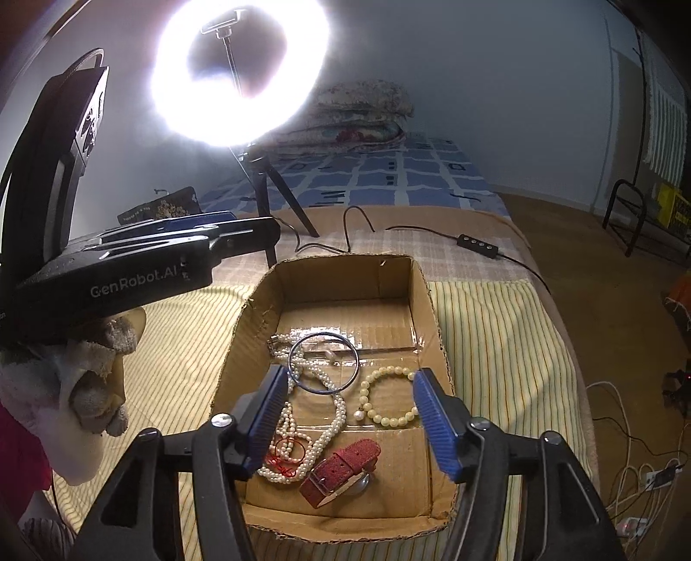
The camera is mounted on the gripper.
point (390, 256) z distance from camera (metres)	0.287
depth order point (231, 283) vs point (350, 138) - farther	point (350, 138)
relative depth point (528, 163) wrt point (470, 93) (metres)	0.186
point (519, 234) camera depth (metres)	0.435
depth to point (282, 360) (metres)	0.271
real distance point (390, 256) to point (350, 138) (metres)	0.921
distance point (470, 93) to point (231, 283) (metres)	1.578
